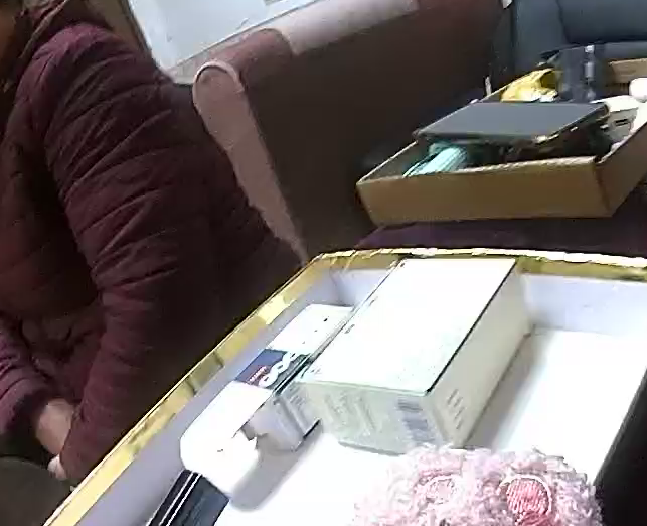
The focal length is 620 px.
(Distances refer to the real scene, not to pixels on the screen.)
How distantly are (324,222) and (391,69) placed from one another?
1.451ft

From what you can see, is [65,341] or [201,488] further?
[65,341]

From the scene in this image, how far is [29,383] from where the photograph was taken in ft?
2.31

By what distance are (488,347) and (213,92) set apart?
122.4cm

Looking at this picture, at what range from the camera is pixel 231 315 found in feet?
2.05

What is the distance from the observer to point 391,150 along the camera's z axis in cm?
148.5

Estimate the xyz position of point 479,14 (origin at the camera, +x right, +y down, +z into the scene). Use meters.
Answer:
(0.421, -0.769, 1.726)

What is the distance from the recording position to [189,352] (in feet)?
1.88

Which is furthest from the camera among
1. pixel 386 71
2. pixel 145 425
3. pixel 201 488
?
pixel 386 71

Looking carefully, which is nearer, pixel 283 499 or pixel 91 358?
pixel 283 499

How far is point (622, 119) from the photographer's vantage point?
45.2cm

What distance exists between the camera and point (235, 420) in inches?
11.23

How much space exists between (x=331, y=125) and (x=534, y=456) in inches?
55.56

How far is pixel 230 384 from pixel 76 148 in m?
0.35

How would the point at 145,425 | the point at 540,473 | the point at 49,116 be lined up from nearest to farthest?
the point at 540,473
the point at 145,425
the point at 49,116

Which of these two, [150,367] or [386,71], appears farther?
[386,71]

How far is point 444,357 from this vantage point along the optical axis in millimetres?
248

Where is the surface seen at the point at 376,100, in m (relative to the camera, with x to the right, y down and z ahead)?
(0.119, -0.417, 1.537)

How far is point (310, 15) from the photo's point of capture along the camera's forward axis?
143.5 centimetres

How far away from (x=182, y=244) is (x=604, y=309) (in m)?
0.39

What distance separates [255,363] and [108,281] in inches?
11.61

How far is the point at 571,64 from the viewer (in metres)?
0.55

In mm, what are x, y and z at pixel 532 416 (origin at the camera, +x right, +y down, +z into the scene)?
(92, 66, 253)
